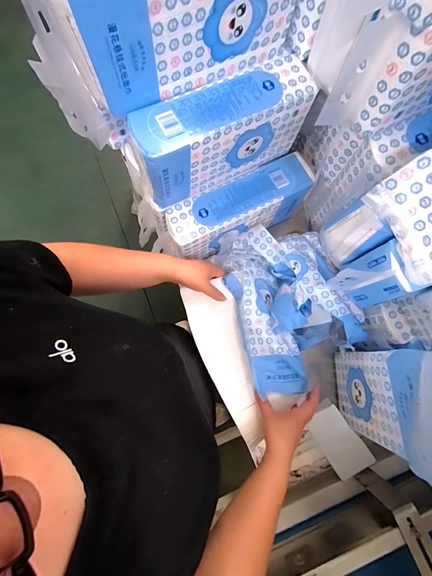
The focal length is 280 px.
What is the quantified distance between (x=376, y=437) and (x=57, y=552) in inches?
19.94

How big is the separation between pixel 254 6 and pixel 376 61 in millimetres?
179

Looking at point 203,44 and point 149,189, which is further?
point 149,189

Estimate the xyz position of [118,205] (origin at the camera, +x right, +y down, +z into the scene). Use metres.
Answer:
(-0.600, -0.504, 1.694)

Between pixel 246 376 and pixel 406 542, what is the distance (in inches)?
14.17

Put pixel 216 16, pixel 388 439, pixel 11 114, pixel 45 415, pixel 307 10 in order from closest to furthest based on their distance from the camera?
pixel 45 415
pixel 216 16
pixel 307 10
pixel 388 439
pixel 11 114

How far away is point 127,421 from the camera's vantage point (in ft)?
0.836

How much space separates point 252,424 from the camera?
0.555m

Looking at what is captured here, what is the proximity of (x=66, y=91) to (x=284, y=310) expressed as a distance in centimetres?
55.0

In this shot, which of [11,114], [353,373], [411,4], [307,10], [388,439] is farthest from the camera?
[11,114]

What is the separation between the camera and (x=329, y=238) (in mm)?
550

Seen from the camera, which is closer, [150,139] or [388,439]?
[150,139]

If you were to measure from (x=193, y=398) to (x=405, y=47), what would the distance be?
47.3 cm

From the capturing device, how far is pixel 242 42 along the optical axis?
412 millimetres

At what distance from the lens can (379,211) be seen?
39.2cm

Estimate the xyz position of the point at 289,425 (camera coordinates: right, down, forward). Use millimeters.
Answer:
(133, 251, 504)

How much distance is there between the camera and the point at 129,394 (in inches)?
10.56

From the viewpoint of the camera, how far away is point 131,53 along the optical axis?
1.123 feet

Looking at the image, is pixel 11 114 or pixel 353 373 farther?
pixel 11 114

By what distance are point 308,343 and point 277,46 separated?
562mm

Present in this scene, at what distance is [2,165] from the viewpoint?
1.461 meters

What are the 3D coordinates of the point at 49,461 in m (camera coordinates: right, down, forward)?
(-0.122, 0.127, 0.202)

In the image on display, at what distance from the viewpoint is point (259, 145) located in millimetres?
524
